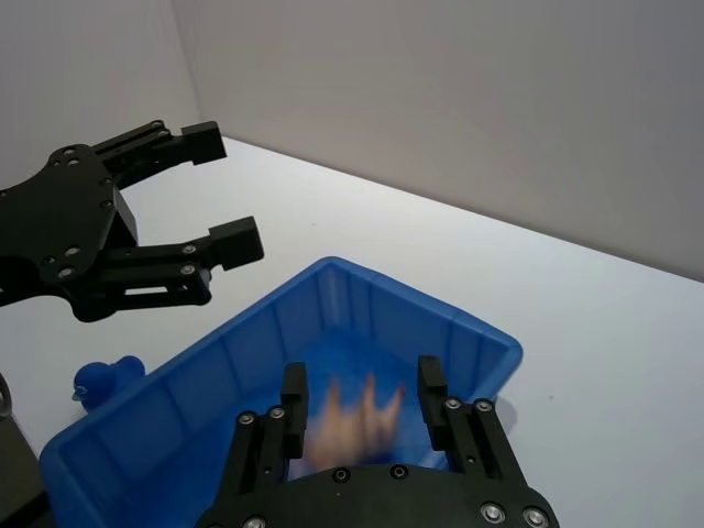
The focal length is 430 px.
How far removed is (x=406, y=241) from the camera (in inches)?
20.24

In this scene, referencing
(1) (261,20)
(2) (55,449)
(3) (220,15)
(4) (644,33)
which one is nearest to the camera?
(2) (55,449)

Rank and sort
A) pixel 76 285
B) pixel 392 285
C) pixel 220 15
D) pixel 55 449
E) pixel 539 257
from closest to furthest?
1. pixel 76 285
2. pixel 55 449
3. pixel 392 285
4. pixel 539 257
5. pixel 220 15

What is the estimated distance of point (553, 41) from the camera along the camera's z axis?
412 millimetres

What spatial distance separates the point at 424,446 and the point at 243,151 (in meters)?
0.624

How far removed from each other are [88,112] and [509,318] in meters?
0.744

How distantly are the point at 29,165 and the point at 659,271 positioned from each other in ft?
2.917

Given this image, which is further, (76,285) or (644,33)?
(644,33)

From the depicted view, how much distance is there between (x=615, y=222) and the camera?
0.457 metres

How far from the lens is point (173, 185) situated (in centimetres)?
68.5

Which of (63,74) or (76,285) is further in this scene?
(63,74)

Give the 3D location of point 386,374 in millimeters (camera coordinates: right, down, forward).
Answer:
(30, 89, 352)

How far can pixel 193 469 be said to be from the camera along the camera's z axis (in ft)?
0.972

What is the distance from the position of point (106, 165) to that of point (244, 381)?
0.194 m

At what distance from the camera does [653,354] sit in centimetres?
35.5

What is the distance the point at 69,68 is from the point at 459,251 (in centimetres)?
67.3

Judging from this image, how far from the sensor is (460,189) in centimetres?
56.6

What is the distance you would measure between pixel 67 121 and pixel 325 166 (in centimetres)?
43.3

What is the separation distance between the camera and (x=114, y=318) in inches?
17.26

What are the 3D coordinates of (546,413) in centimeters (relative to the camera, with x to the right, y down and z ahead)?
(14.5, 11.0, 31.8)

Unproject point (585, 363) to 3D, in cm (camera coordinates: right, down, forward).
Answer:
(19.3, 8.1, 35.3)

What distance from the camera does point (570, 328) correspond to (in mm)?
385

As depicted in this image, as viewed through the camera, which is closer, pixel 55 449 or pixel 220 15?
pixel 55 449
